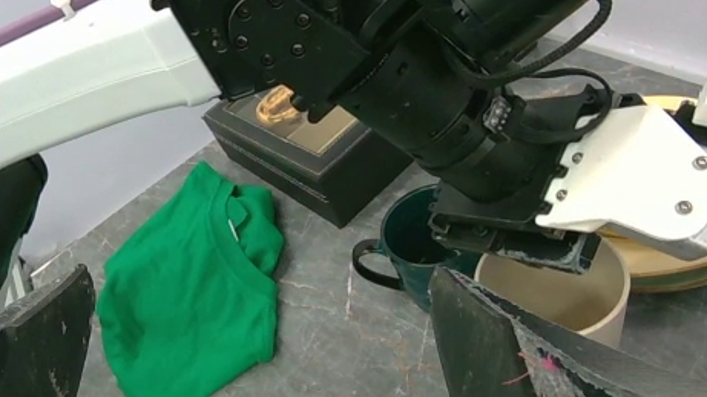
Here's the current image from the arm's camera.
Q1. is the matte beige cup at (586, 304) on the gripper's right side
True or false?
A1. true

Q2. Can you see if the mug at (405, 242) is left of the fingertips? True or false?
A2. false

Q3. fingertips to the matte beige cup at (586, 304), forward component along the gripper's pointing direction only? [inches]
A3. 5.4 in

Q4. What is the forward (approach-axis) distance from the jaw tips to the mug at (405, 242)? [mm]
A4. 242 mm

